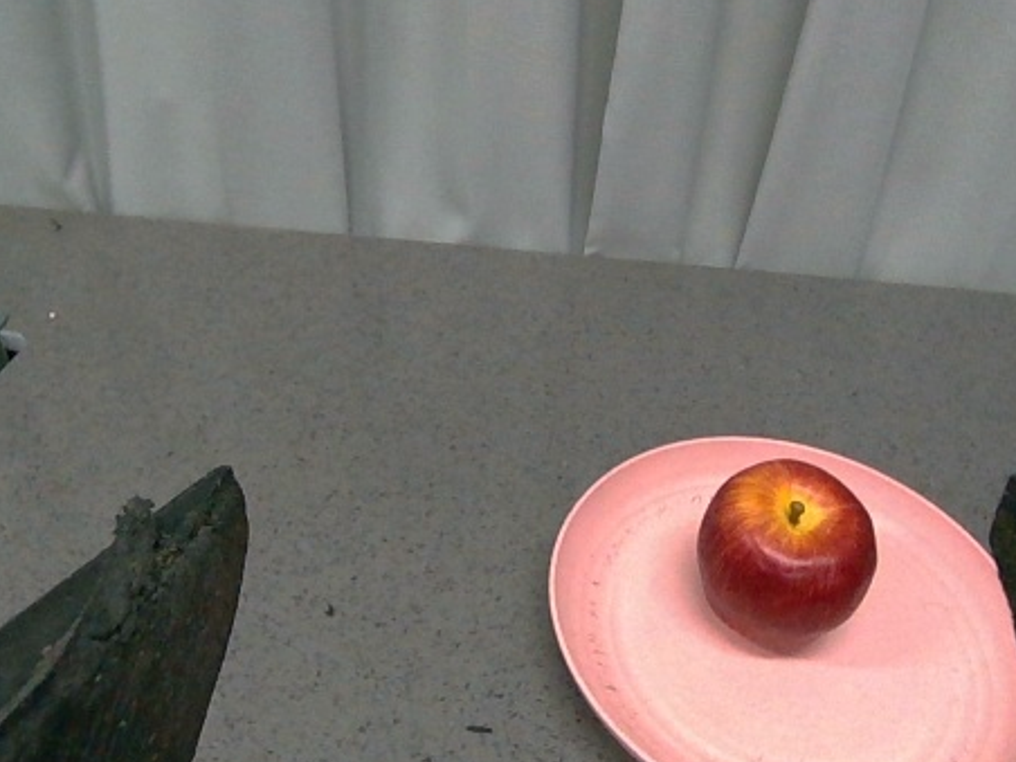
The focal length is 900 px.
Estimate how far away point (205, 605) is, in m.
0.088
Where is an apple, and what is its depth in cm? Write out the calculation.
Position in the image: (787, 536)
Edges: (719, 618), (849, 487)
Apparent size = sqrt((849 - 719)^2 + (618 - 487)^2) = 185 px
Actual size ≈ 8.5 cm
Distance = focal length * actual size / apparent size = 900 * 8.5 / 185 = 41.4 cm
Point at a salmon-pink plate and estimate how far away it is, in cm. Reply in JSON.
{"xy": [882, 738], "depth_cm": 38.8}
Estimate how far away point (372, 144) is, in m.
0.727
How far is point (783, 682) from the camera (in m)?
0.408
